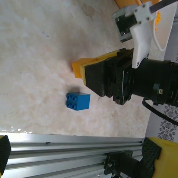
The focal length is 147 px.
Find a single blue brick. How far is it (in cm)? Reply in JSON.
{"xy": [78, 101], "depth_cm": 29.2}
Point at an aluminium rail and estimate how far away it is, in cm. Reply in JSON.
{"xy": [51, 148], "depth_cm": 31.3}
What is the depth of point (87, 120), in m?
0.37
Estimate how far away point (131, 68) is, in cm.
19.8
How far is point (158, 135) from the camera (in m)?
0.75
